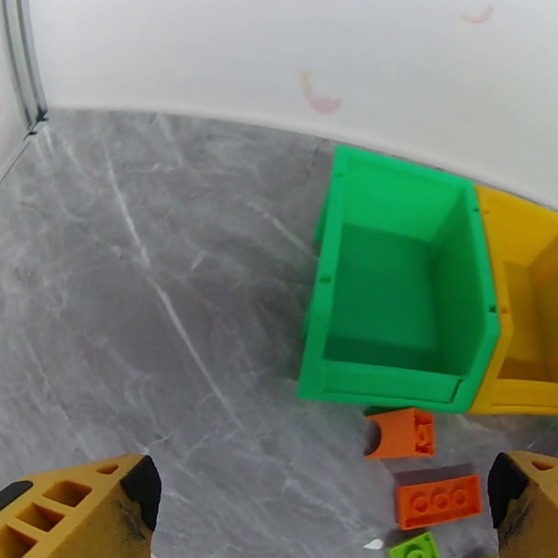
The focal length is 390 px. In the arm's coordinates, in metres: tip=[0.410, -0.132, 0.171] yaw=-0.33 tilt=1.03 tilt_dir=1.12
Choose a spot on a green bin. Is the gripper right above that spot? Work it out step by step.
Green bin: at (402, 326)
Going straight down, the gripper lands at: (275, 489)
Error right in the image ≈ 0.095 m
Error up in the image ≈ 0.128 m
Image right, in the arm's axes = (cos(yaw), sin(yaw)) = (cos(-0.33), sin(-0.33)) = (0.946, -0.324)
Image up, in the arm's axes = (-sin(yaw), cos(yaw)) = (0.324, 0.946)
Move = error right × image right + error up × image up = 0.095 × (0.946, -0.324) + 0.128 × (0.324, 0.946) = (0.131, 0.090) m
Target = tip + move = (0.410, -0.132) + (0.131, 0.090) = (0.541, -0.042) m
Distance to move = √(0.131² + 0.090²) = 0.159 m
Lined up (within 0.02 m)? 0.159 ≥ 0.02, so no
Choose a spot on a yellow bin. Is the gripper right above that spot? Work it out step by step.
Yellow bin: at (552, 347)
Going straight down, the gripper lands at: (275, 489)
Error right in the image ≈ 0.246 m
Error up in the image ≈ 0.110 m
Image right, in the arm's axes = (cos(yaw), sin(yaw)) = (cos(-0.33), sin(-0.33)) = (0.946, -0.324)
Image up, in the arm's axes = (-sin(yaw), cos(yaw)) = (0.324, 0.946)
Move = error right × image right + error up × image up = 0.246 × (0.946, -0.324) + 0.110 × (0.324, 0.946) = (0.268, 0.024) m
Target = tip + move = (0.410, -0.132) + (0.268, 0.024) = (0.678, -0.108) m
Distance to move = √(0.268² + 0.024²) = 0.269 m
Lined up (within 0.02 m)? 0.269 ≥ 0.02, so no
